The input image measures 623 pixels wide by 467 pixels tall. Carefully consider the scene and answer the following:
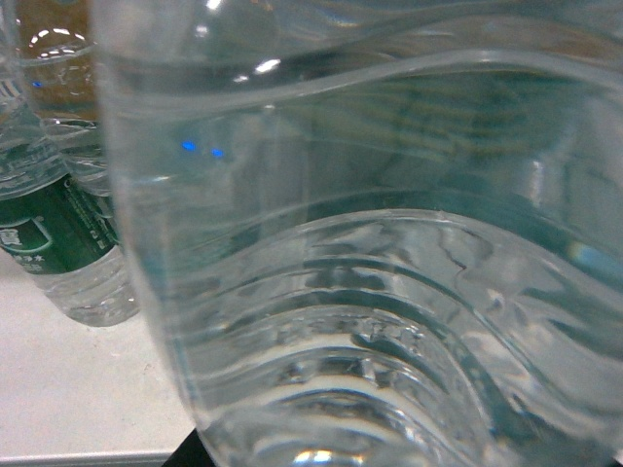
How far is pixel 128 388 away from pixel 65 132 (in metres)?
0.156

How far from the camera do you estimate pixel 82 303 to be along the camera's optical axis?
25.0 cm

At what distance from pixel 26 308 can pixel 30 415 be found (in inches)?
3.69

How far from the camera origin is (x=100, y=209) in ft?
0.700

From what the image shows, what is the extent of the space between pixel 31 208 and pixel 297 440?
18.6 centimetres

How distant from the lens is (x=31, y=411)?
0.235 meters

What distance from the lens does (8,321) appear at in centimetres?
28.5

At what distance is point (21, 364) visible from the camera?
25.8 cm

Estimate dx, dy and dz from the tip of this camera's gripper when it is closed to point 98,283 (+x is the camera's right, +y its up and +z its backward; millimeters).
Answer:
(-147, -2, -138)

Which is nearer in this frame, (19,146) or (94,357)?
(19,146)

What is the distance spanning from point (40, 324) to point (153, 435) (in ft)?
0.444

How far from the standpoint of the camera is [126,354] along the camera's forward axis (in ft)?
0.847

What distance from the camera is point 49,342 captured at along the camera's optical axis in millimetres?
269

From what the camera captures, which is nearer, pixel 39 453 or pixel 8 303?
pixel 39 453

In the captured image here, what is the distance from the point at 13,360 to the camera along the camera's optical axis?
0.855ft

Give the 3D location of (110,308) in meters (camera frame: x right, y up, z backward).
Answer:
(-0.141, -0.044, -0.259)

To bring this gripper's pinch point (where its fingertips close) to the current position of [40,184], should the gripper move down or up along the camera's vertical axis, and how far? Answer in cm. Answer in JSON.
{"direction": "up", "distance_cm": 5.2}

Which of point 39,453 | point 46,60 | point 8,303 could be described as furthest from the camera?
point 8,303

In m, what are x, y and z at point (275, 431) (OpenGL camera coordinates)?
(-0.008, -0.035, -0.072)

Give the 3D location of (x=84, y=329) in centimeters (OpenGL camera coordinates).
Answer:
(-16.9, -6.2, -27.5)

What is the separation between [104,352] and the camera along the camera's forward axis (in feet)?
0.853

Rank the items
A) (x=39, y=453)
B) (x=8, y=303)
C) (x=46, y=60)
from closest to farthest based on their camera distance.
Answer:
(x=46, y=60) → (x=39, y=453) → (x=8, y=303)

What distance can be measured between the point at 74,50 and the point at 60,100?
0.024m

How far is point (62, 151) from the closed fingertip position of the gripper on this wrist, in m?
0.171

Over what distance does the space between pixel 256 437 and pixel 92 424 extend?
218 mm

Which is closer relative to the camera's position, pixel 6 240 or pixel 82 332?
pixel 6 240
